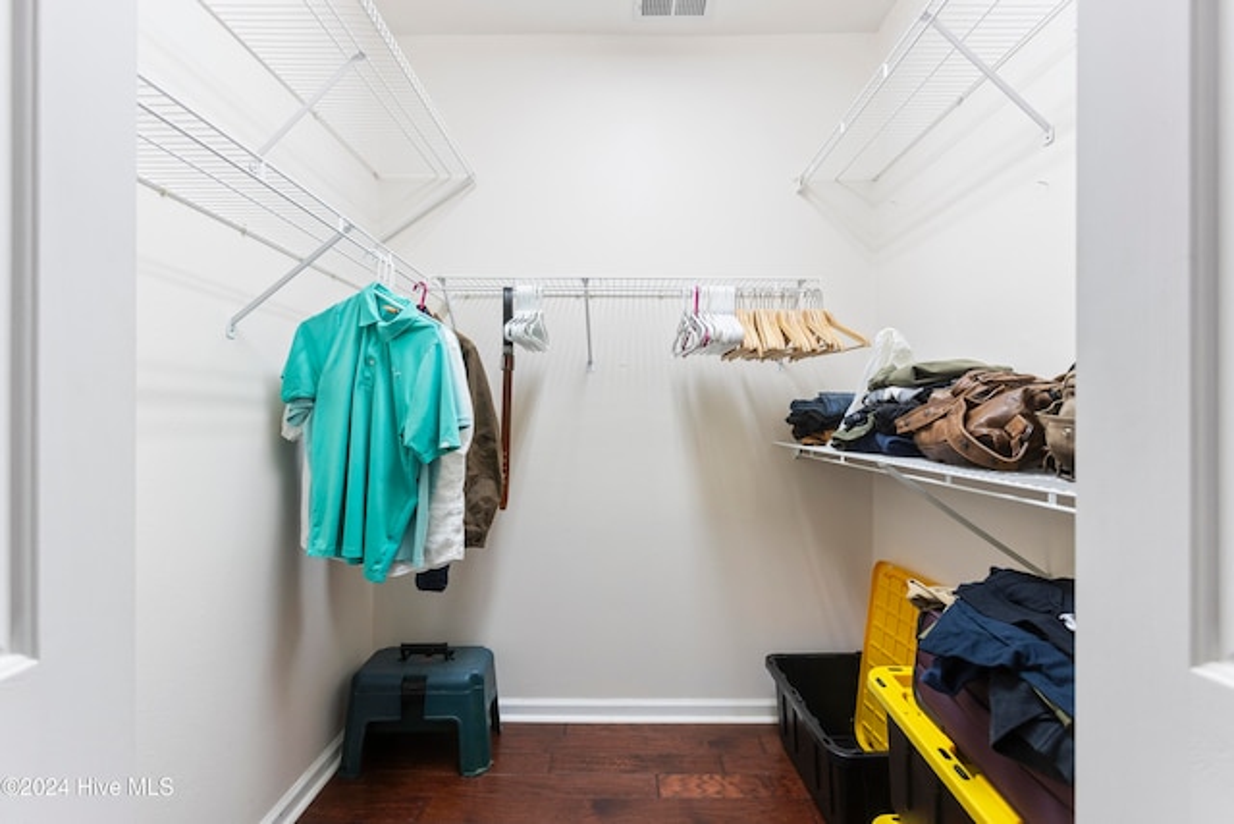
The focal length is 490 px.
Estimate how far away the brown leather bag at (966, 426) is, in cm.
99.0
